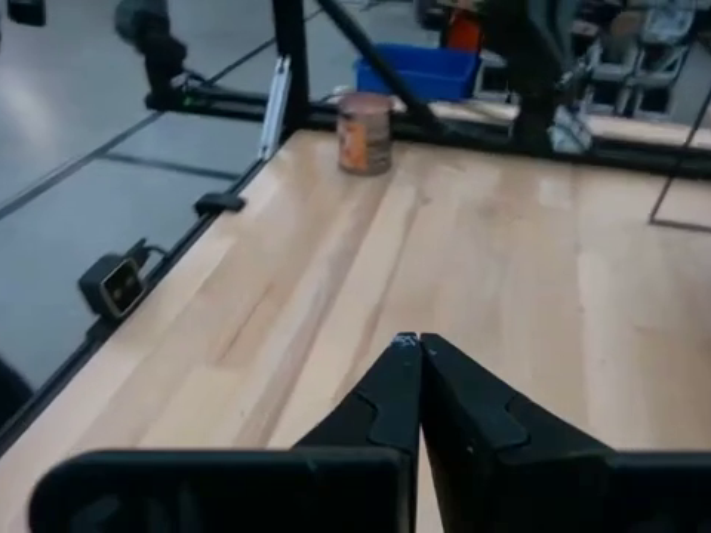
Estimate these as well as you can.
[INFO] the can at (363, 131) size along longest axis: 10.8 cm
[INFO] the can at (363, 131) - width: 6.9 cm
[INFO] camera range to the can at (363, 131): 62.3 cm
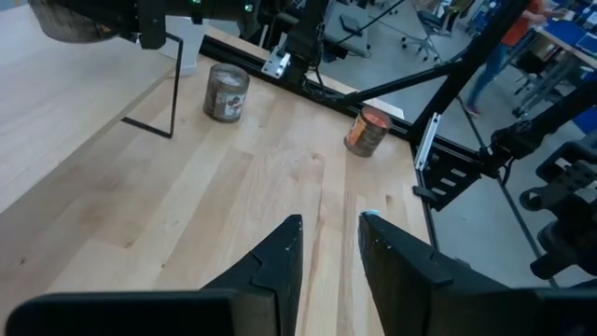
[INFO] camera range to the can at (229, 80): 55.1 cm
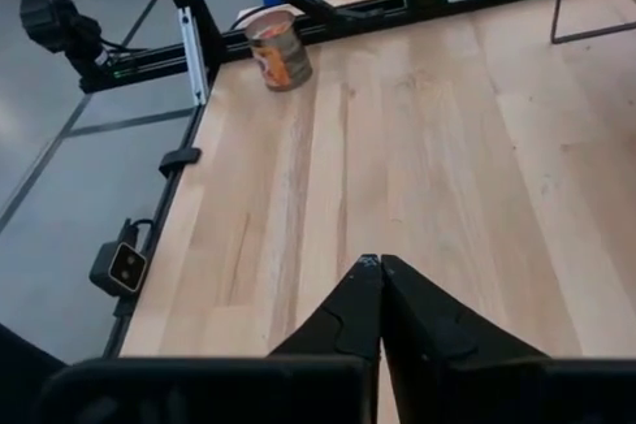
[INFO] camera range to the can at (278, 52): 59.6 cm
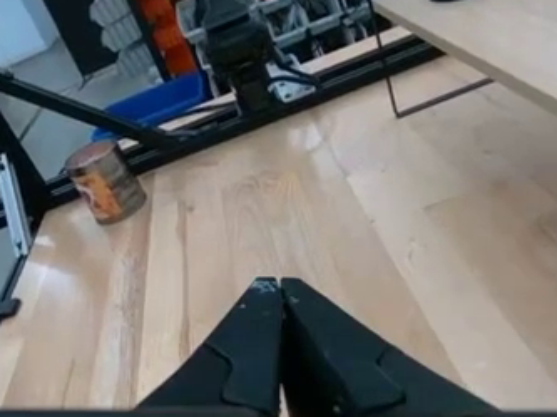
[INFO] camera range to the can at (102, 176): 68.2 cm
